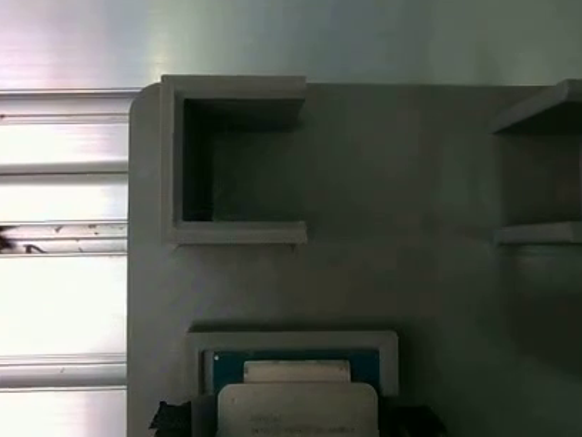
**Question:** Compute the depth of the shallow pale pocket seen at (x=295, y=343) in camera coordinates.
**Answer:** About 154 millimetres

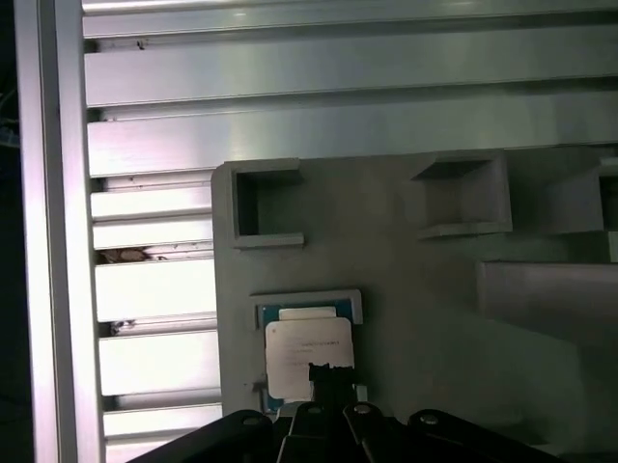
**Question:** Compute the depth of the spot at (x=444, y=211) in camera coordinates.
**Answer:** About 208 millimetres

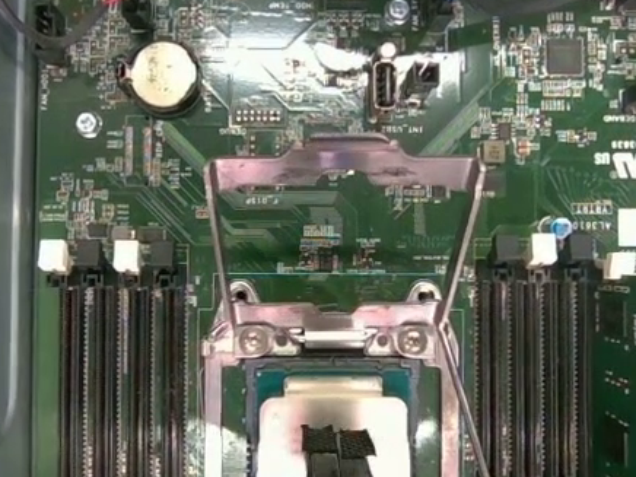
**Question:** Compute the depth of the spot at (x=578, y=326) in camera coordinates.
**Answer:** About 173 millimetres

